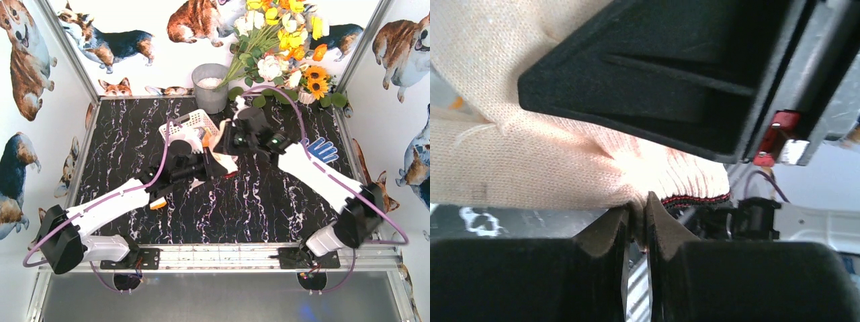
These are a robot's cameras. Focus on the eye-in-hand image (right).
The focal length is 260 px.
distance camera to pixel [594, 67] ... 87 millimeters.
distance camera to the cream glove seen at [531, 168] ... 104 millimeters.
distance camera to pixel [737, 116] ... 81 millimeters.
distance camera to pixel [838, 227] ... 341 millimeters.
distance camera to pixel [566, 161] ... 106 millimeters.
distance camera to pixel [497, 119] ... 96 millimeters.
